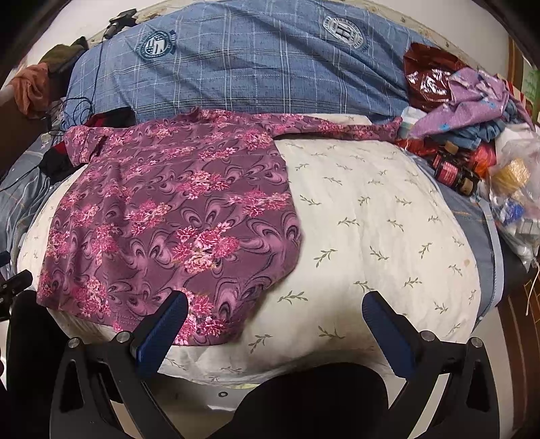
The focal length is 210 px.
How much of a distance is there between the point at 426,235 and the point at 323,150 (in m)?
0.220

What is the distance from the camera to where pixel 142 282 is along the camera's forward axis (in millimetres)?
170

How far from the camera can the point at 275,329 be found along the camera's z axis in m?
0.167

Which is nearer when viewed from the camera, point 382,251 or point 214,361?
point 214,361

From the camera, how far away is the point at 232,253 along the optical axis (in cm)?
17.9

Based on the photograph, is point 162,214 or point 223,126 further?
point 223,126

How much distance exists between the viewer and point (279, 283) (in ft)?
0.606

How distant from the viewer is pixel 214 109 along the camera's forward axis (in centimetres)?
45.8

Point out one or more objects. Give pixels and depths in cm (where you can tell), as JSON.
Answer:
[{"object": "blue checked pillow", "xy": [253, 61], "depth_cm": 40.3}, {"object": "cable", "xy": [90, 105]}]

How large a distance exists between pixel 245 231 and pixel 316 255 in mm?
72

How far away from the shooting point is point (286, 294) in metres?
0.179

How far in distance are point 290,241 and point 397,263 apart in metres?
0.123

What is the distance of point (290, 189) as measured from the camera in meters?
0.250

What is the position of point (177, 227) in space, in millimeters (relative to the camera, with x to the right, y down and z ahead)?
(-103, -3, 208)

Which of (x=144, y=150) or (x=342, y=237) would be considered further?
(x=144, y=150)

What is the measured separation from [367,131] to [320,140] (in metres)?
0.122

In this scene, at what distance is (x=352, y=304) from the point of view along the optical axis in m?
0.170

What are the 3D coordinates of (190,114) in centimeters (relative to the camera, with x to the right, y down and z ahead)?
(-20.1, -28.1, 42.0)
